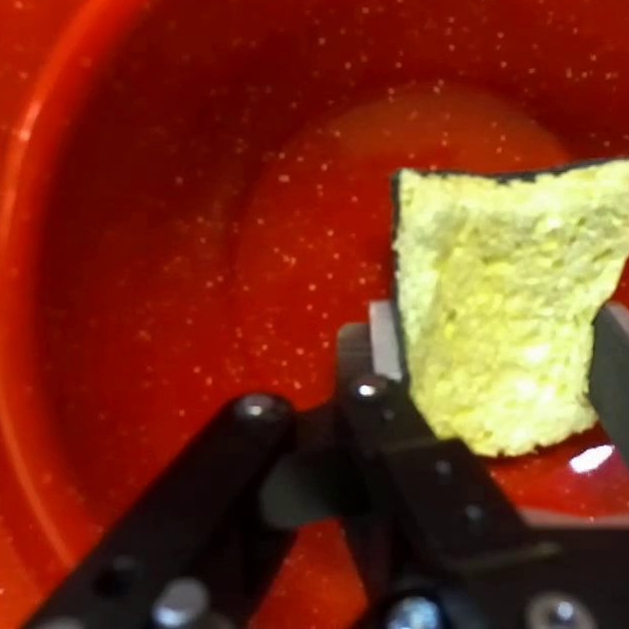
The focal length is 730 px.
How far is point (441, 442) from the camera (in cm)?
10.6
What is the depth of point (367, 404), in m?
0.123
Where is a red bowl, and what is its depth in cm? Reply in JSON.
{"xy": [308, 49], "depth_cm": 15.6}
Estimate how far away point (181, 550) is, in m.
0.091
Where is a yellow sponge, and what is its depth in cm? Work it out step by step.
Location: (513, 241)
Opposite edges: (519, 176), (519, 454)
Apparent size = 454 - 176 = 278 px
Physical size ≈ 6.4 cm
Depth = focal length × physical size / apparent size = 730 × 6.4 / 278 = 16.8 cm
